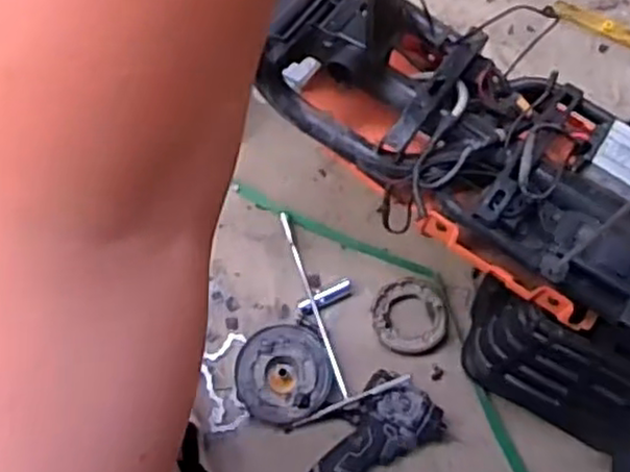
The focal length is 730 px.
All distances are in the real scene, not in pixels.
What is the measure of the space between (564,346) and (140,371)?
71.8 cm

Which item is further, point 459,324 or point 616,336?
point 459,324

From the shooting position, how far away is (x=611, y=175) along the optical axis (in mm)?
805

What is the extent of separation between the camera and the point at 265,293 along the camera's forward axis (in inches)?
41.97

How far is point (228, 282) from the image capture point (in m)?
1.065

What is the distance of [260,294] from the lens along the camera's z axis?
41.90 inches

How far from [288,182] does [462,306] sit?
323mm

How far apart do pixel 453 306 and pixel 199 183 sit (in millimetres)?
896

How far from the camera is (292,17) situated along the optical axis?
0.846 metres

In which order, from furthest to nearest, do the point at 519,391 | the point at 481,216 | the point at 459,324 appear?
the point at 459,324 > the point at 519,391 > the point at 481,216

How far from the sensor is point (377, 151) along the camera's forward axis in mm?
824

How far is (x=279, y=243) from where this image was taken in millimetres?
1088

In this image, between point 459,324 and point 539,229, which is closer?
point 539,229

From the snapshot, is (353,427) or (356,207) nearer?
(353,427)

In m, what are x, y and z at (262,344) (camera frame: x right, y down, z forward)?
(-0.073, 0.150, 1.006)

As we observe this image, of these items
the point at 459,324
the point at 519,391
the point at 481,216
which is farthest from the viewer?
the point at 459,324

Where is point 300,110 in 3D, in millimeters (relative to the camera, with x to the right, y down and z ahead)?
(-17, -141, 827)

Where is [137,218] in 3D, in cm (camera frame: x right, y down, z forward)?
(-4.5, -0.4, 18.5)

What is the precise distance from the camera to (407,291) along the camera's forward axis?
3.443ft

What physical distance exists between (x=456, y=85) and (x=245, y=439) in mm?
535

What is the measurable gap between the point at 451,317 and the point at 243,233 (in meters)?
0.328

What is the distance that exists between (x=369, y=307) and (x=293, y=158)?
261 mm

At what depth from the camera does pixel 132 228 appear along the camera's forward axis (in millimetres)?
185
